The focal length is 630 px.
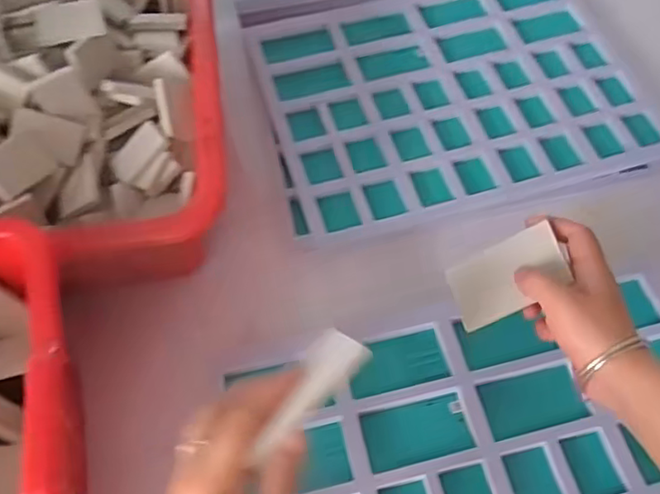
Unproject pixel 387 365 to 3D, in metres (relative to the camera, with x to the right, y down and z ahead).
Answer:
(0.051, 0.104, 0.541)

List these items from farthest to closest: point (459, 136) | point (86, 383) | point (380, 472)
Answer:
point (459, 136) → point (86, 383) → point (380, 472)

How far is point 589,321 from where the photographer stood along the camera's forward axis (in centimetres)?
39.0

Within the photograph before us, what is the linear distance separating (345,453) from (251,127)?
40.0 cm

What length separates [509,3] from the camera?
820 millimetres

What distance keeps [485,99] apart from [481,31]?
0.390 feet

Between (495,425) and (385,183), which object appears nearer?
(495,425)

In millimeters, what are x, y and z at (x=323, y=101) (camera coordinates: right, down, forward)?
(-5, -167, 745)

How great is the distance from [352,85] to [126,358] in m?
0.40

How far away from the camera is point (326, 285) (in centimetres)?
64.2

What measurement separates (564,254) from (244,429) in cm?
25.9

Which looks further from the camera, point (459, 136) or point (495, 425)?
point (459, 136)

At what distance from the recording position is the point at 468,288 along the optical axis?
46.6cm

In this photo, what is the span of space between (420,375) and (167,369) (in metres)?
0.24

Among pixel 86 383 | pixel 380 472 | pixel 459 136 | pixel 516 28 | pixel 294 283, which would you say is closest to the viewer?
pixel 380 472

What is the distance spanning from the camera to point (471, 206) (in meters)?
0.65

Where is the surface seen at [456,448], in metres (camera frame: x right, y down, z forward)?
(0.104, 0.165, 0.497)

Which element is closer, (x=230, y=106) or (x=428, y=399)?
(x=428, y=399)

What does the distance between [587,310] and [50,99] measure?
0.48m

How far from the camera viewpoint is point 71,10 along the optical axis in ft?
1.94

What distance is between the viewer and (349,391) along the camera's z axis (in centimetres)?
52.4

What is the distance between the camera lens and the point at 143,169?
1.921 ft

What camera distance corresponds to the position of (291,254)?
2.141 ft
